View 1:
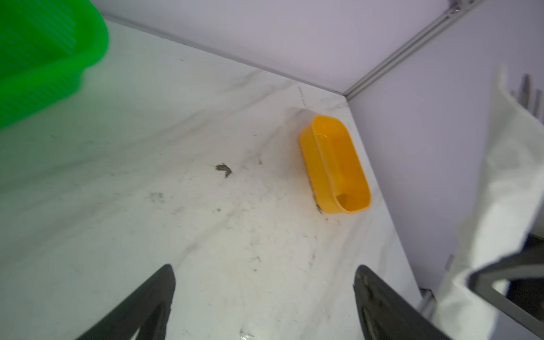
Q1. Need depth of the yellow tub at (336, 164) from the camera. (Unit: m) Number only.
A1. 0.576

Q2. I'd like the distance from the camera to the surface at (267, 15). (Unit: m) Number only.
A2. 0.446

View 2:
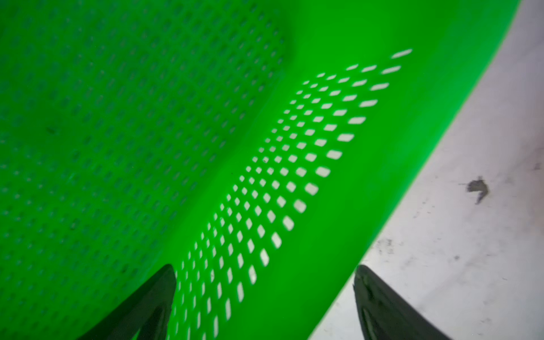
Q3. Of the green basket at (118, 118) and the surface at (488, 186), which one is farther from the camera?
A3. surface at (488, 186)

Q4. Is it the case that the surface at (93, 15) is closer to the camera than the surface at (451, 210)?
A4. Yes.

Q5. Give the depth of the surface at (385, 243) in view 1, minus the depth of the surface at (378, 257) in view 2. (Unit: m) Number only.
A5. 0.401

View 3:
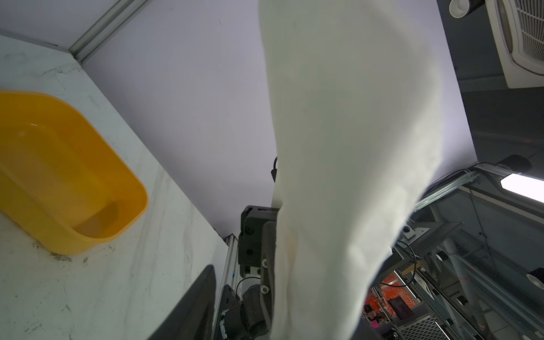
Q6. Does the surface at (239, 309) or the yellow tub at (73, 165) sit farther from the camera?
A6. surface at (239, 309)

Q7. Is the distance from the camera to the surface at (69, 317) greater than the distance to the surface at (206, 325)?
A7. Yes.

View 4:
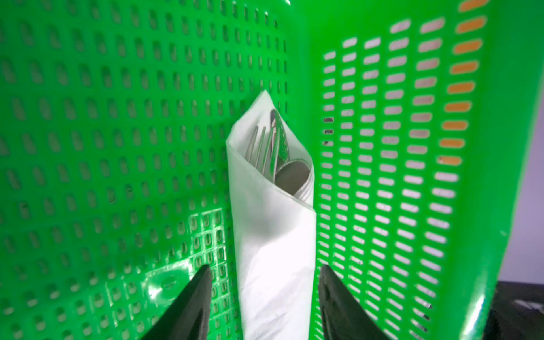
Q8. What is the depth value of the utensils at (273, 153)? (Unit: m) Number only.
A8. 0.118

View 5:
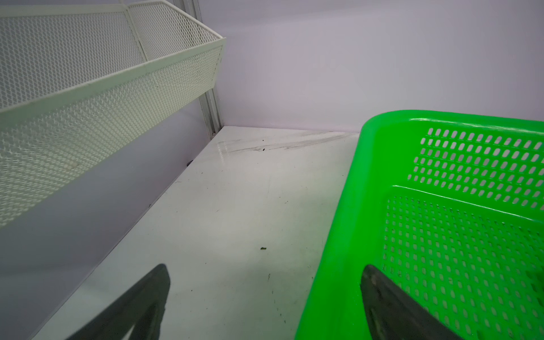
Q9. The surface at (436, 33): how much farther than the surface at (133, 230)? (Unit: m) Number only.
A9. 0.046

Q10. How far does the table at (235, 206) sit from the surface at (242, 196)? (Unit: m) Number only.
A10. 0.020

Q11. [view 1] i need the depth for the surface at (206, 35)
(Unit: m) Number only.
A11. 0.449

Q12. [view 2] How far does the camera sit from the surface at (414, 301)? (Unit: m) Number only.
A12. 0.201

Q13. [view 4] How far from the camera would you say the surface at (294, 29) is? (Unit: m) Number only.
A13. 0.123

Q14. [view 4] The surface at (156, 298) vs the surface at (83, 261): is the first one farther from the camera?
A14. Yes.

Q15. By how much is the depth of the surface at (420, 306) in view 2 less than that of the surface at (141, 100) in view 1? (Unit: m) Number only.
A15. 0.123

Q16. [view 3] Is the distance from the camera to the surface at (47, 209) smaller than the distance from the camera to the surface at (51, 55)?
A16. Yes.

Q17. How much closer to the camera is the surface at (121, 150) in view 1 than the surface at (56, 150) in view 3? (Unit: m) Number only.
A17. 0.065

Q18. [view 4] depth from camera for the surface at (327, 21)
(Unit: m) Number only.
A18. 0.110

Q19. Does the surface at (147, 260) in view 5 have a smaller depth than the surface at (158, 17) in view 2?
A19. No.

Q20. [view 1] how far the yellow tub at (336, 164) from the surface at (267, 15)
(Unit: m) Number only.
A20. 0.404

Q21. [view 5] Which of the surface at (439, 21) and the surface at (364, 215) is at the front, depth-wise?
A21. surface at (364, 215)

